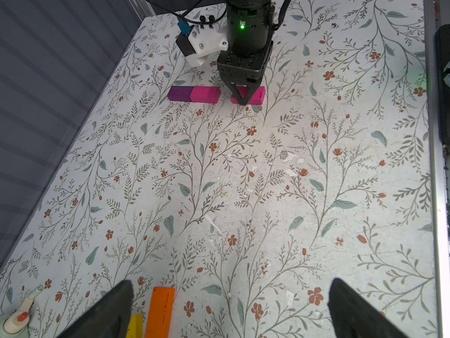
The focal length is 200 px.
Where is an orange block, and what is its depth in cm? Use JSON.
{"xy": [158, 318], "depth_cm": 26.9}
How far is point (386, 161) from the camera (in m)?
0.270
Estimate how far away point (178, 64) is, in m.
0.491
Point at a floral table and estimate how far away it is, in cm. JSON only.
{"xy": [252, 199], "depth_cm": 30.6}
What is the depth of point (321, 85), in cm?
34.6
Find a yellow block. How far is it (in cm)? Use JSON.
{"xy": [135, 328], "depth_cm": 27.4}
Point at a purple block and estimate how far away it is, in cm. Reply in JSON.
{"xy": [180, 93], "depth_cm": 42.5}
